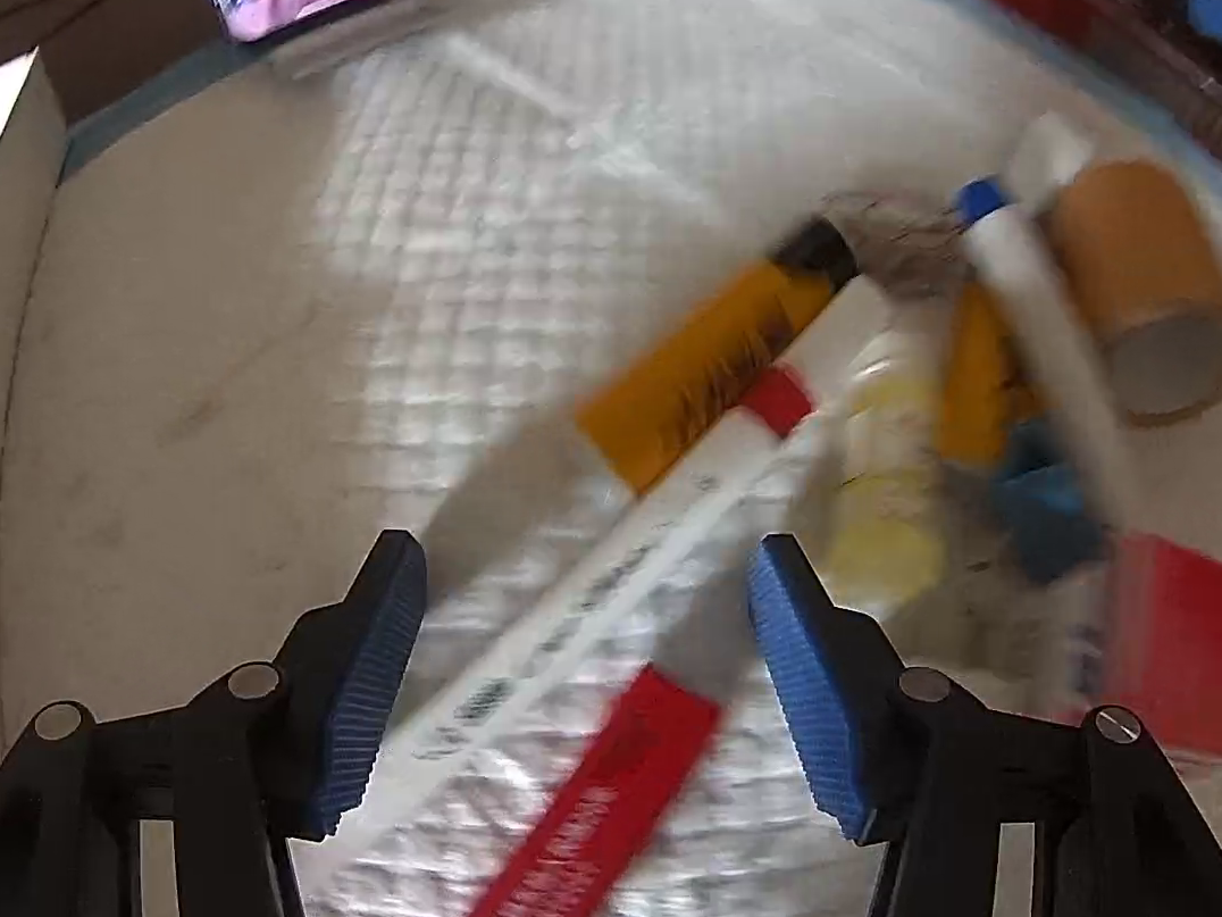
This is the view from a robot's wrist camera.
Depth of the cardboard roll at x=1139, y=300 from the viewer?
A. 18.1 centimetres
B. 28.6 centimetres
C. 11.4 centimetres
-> C
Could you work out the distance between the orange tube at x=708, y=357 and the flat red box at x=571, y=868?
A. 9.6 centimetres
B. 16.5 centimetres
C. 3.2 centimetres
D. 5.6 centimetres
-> A
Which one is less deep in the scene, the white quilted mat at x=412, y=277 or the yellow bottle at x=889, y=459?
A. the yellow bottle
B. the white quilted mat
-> A
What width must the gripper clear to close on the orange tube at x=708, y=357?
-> 1.9 centimetres
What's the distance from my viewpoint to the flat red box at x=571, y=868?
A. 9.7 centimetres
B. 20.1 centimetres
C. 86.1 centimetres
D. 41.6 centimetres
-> A
